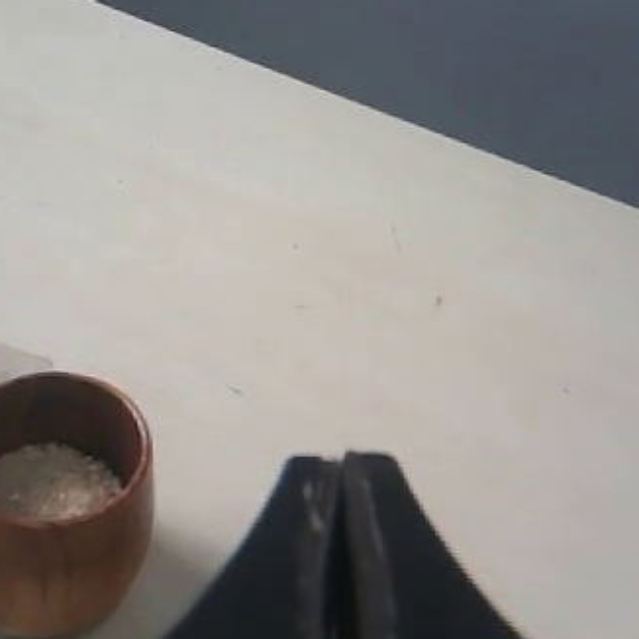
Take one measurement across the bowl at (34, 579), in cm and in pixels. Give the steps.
Physical span ≈ 9.0 cm
Opposite edges: (45, 373), (45, 638)
Apparent span = 638 - 373 = 265 px
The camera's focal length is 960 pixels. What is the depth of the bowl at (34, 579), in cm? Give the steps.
Depth = focal length * physical span / apparent span = 960 * 9.0 / 265 = 32.6 cm
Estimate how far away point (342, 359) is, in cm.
49.9
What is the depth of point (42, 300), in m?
0.48
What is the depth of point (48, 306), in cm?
48.2
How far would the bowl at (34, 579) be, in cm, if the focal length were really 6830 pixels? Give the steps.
Depth = focal length * physical span / apparent span = 6830 * 9.0 / 265 = 232.0 cm
